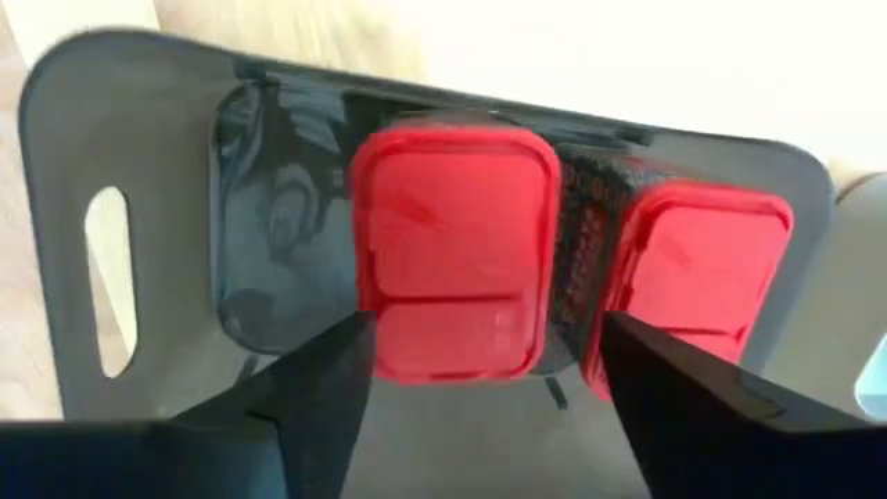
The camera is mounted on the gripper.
where is the lid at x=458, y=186 relative to the camera? answer as x, y, z in centimetres, using x forward, y left, z up. [10.1, -0.3, 1.5]
